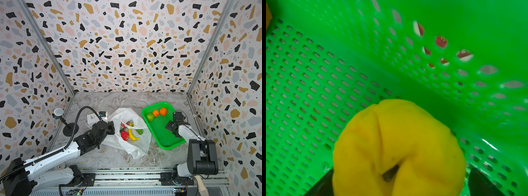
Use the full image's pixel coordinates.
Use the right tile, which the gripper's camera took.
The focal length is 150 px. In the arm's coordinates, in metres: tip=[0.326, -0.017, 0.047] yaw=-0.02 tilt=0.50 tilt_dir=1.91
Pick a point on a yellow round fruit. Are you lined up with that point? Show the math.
Yellow round fruit: pixel (399, 162)
Spot straight below the gripper: (402, 176)
Gap right in the picture ≈ 0.003 m
Gap up in the picture ≈ 0.016 m
Picture right, in the arm's axes = (cos(yaw), sin(yaw)) = (cos(-0.02), sin(-0.02)) = (1.000, -0.020)
Picture up, in the arm's axes = (-sin(yaw), cos(yaw)) = (0.020, 1.000)
Move = gap right · picture right + gap up · picture up = 0.003 · (1.000, -0.020) + 0.016 · (0.020, 1.000) = (0.003, 0.016) m
New position = tip + move = (0.326, -0.017) + (0.003, 0.016) = (0.329, -0.001) m
Distance to move = √(0.003² + 0.016²) = 0.016 m
Lined up (within 0.02 m)? 0.016 < 0.02, so yes
